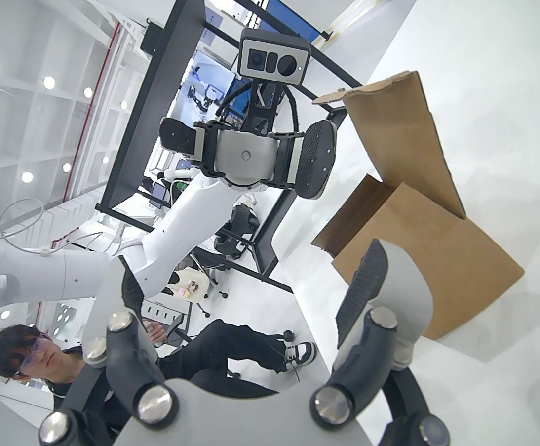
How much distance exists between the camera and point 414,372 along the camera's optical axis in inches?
7.48

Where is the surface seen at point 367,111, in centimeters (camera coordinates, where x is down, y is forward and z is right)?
(-6.9, 15.6, 6.1)

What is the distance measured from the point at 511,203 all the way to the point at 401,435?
0.208m

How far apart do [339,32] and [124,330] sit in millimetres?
3886

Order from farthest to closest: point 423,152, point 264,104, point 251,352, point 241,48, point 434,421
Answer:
point 251,352 > point 264,104 > point 241,48 > point 423,152 > point 434,421

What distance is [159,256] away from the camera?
430 millimetres

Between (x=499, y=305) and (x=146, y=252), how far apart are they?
477mm

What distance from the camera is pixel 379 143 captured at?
6.63 inches

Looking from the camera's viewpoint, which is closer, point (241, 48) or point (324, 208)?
point (241, 48)

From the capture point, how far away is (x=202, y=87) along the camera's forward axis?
11.439ft

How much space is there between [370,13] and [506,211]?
10.179 ft

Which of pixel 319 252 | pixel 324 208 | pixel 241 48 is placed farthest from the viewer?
pixel 324 208

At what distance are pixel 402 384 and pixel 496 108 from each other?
0.932 feet

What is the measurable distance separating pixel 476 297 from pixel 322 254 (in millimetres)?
212

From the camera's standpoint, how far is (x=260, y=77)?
0.804ft

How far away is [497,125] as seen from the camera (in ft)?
0.734

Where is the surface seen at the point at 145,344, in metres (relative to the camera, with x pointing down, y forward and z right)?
(0.039, 0.072, -0.040)

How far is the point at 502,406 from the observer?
13.7 cm

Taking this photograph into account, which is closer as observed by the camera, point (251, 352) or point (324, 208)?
point (324, 208)

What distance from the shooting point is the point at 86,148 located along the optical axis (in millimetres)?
4695

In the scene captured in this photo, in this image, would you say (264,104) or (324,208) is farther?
(324,208)

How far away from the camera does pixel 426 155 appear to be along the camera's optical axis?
13.9 centimetres

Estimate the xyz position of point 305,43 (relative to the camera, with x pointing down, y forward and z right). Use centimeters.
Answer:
(-17.1, 23.3, 3.3)
